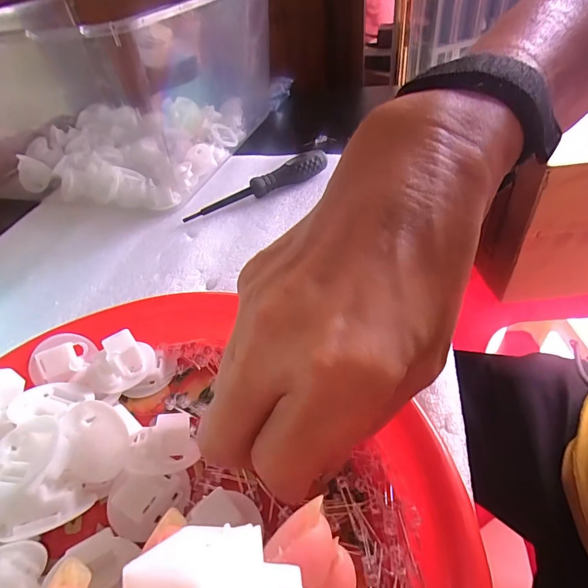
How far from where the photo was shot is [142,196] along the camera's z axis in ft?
1.176

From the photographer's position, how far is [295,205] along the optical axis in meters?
0.341

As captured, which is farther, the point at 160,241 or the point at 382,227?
the point at 160,241

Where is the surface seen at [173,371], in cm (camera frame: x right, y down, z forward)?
(-6.6, 4.3, 21.3)

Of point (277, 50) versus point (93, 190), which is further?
point (277, 50)

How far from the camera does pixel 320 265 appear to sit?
0.120 meters

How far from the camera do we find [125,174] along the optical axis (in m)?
0.381

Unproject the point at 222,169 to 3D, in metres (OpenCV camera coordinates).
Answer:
(-0.074, -0.128, 0.401)

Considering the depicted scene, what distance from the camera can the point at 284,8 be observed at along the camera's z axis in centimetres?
57.8

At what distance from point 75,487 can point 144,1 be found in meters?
0.572

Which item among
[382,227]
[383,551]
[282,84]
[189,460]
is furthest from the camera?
[282,84]

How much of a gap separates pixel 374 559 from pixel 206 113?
499 millimetres

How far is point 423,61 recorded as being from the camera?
2.751 feet

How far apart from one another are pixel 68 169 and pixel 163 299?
0.285 meters

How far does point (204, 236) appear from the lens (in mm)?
319

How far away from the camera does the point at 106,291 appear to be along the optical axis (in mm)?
275

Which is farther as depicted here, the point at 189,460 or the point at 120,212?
the point at 120,212

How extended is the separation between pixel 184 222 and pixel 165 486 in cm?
23.0

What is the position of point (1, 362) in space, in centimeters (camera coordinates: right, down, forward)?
(-15.2, 3.5, 20.2)

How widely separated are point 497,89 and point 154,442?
0.611 feet

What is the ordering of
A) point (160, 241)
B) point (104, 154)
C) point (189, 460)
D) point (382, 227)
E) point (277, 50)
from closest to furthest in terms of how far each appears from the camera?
point (382, 227) → point (189, 460) → point (160, 241) → point (104, 154) → point (277, 50)

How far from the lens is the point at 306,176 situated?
0.368 metres

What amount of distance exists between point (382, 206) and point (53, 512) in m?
0.161
